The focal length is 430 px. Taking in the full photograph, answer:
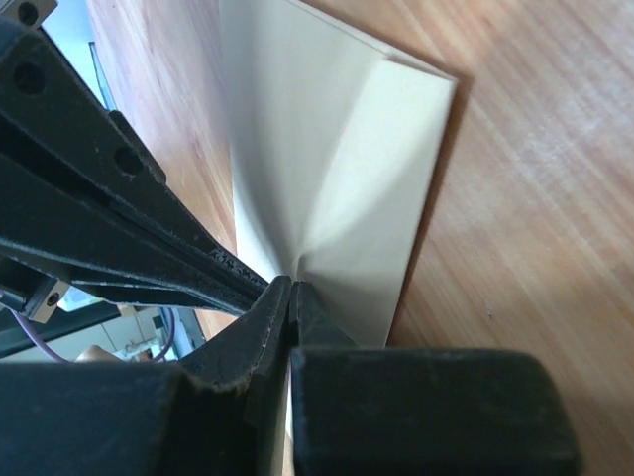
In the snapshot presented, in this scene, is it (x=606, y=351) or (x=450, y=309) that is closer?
(x=606, y=351)

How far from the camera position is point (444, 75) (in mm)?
71

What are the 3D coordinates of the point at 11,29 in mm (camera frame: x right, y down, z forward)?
(-72, -49, 98)

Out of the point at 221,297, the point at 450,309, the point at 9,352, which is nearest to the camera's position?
the point at 450,309

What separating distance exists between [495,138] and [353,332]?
77mm

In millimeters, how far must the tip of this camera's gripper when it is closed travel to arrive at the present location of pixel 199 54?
113

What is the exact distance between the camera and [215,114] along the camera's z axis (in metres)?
0.189

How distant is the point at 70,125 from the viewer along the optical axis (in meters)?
0.112

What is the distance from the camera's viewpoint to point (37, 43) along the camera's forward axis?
0.101 meters

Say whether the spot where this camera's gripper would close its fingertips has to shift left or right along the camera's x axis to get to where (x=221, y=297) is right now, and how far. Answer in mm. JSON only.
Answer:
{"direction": "left", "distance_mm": 24}

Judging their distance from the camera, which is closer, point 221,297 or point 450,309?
point 450,309

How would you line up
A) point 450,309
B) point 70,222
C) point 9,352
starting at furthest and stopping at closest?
point 9,352 > point 70,222 > point 450,309

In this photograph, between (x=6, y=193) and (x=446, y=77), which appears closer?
(x=446, y=77)

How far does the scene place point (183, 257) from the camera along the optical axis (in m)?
0.136

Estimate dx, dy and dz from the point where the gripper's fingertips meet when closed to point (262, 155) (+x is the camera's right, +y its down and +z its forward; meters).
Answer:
(-0.011, -0.047, 0.003)

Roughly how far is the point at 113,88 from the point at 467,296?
587mm

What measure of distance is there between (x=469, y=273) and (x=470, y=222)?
0.010 meters

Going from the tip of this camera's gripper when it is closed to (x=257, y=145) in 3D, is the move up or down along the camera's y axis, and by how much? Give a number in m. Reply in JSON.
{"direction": "up", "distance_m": 0.051}

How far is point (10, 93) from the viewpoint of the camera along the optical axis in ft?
0.322

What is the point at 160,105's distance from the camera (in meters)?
0.296

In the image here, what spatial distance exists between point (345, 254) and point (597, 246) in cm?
6.7

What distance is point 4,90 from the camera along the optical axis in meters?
0.097

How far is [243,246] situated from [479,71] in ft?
0.518

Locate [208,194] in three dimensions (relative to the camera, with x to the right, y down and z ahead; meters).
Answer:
(-0.064, -0.026, 0.251)

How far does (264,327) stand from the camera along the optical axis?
0.313ft

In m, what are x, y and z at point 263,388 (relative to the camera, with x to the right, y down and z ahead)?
(-0.008, 0.023, 0.065)

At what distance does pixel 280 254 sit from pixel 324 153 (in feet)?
0.198
